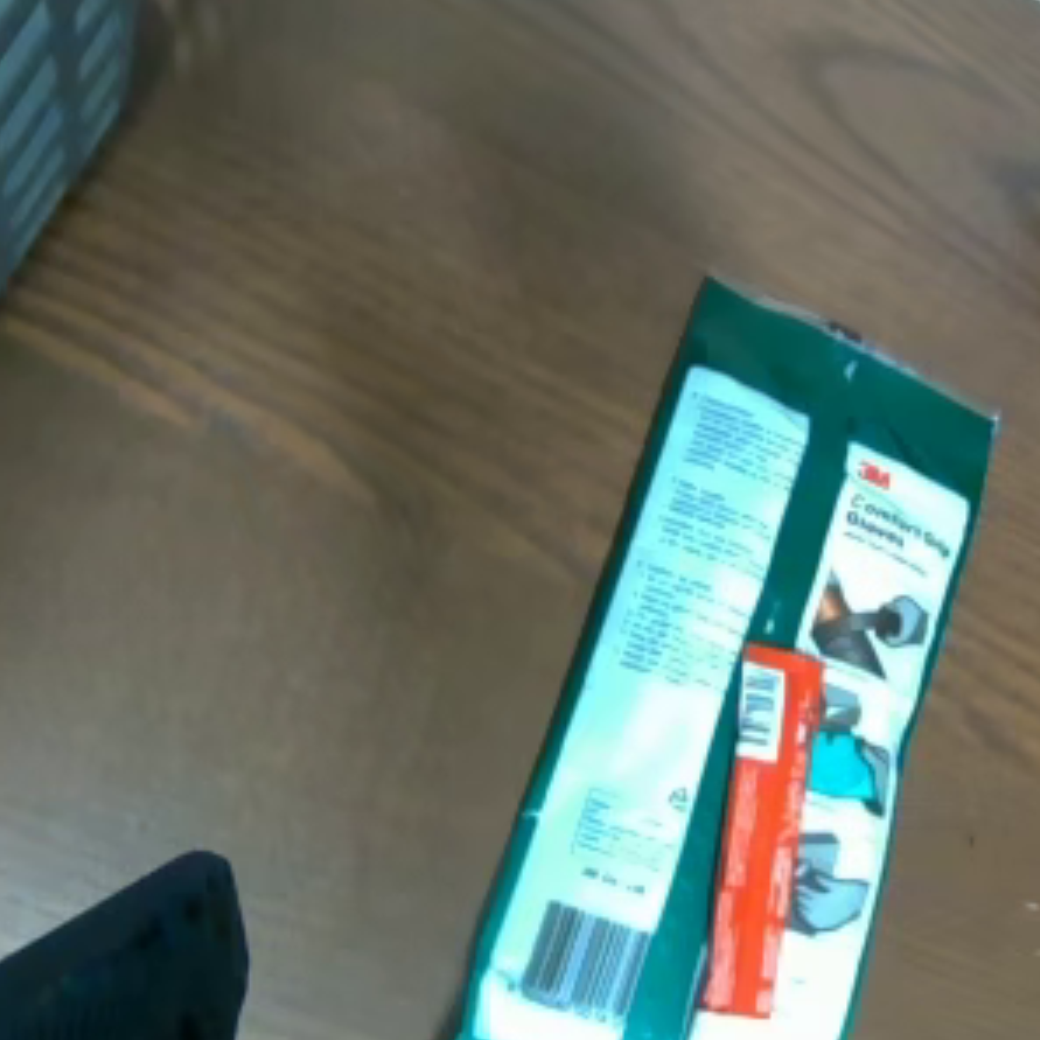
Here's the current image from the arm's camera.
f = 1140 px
**Question:** Say someone nudges the green pack at (814, 463) straight away from the middle of the picture. Would it slide right or left?
(1) right
(2) left
**Answer:** (1) right

**Question:** To shrink the gap between the white barcode label at (590, 950) and the green pack at (814, 463), which way in the picture should the white barcode label at (590, 950) be slid, left or right?
(1) right
(2) left
**Answer:** (1) right

